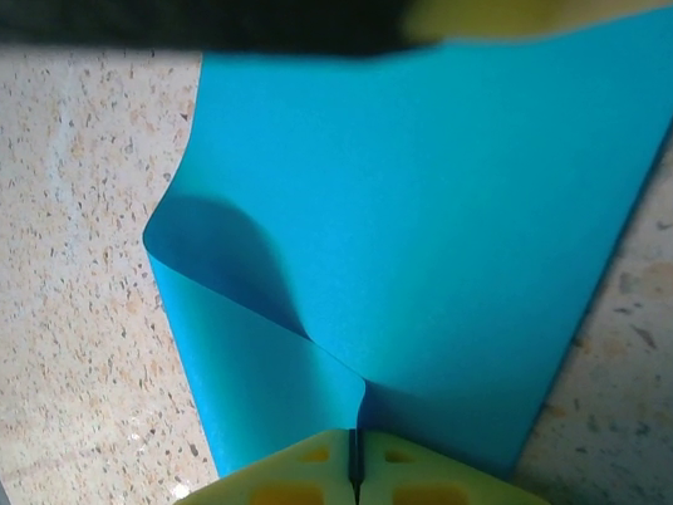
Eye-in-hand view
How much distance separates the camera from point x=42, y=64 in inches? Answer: 7.0 in
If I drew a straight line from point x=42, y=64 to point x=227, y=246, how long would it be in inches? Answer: 4.7 in
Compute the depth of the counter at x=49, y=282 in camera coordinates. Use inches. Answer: 7.8 in
